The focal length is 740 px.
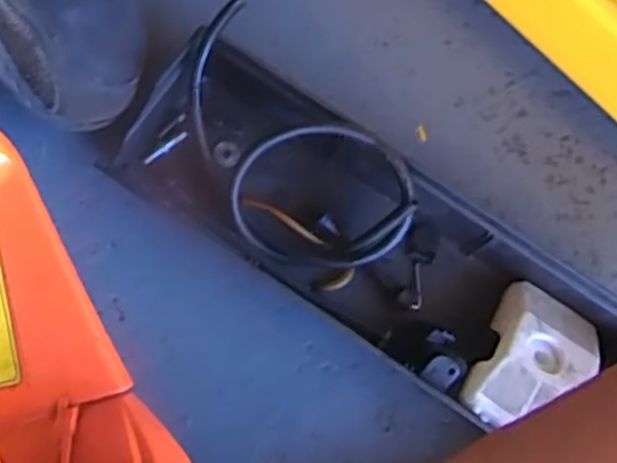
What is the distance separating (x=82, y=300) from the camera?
0.30 metres

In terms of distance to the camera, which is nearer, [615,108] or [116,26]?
[116,26]

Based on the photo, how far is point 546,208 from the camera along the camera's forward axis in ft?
1.46

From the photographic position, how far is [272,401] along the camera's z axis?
393 millimetres

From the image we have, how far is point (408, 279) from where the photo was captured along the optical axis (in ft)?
1.36

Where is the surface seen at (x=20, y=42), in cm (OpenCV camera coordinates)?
(-13.8, -9.1, 33.8)

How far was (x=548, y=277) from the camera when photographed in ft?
1.31

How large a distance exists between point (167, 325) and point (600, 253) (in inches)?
9.56

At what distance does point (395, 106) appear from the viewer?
445 mm

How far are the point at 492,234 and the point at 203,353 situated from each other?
0.16 m

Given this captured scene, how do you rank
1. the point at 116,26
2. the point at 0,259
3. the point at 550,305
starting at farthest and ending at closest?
1. the point at 550,305
2. the point at 116,26
3. the point at 0,259

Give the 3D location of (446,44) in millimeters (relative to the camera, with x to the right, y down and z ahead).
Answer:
(81, -112, 457)

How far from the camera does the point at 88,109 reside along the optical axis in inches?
14.56

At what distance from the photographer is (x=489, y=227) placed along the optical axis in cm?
39.5

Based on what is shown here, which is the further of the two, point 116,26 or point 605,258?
point 605,258

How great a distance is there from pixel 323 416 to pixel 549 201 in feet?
0.59

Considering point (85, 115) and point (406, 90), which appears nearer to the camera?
point (85, 115)

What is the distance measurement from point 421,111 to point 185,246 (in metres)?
0.16

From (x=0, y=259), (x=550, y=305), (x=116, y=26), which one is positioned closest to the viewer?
(x=0, y=259)

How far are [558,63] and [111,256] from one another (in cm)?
27.5

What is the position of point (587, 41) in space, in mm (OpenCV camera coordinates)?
(147, -101, 420)

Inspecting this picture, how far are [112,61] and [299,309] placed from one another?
0.17 m

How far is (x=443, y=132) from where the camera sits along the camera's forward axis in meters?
0.44
